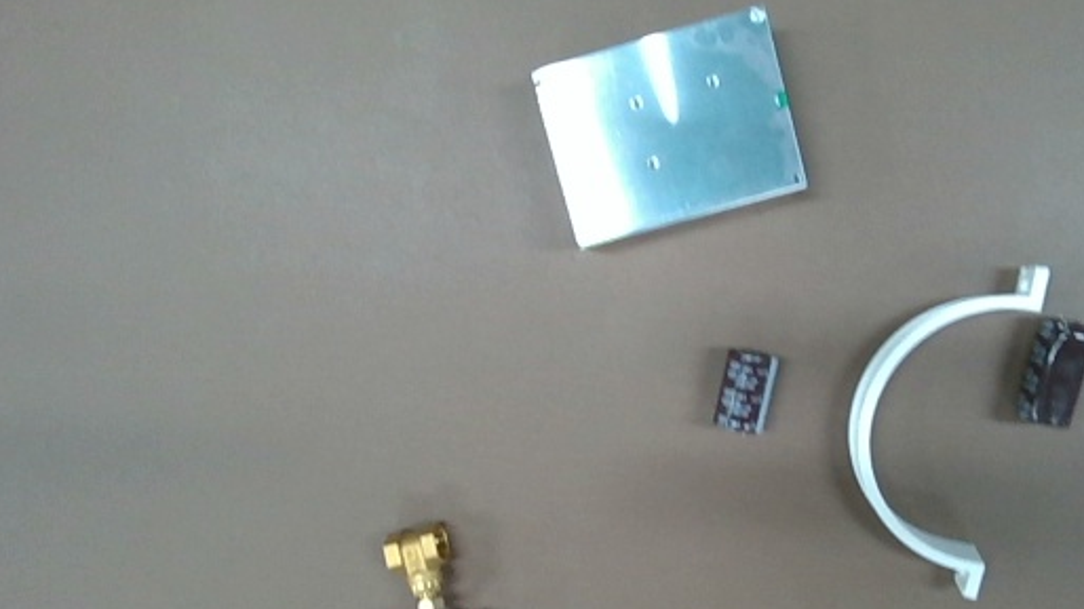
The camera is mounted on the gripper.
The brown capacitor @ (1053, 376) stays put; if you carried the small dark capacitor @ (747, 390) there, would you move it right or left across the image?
right
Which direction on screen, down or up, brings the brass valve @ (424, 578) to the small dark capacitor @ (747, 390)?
up
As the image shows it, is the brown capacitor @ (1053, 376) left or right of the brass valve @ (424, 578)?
right
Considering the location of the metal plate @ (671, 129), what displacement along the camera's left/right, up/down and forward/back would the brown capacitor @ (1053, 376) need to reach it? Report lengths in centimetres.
left 21.8 centimetres; up 13.4 centimetres; back 2.0 centimetres
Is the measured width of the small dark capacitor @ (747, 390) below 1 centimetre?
no
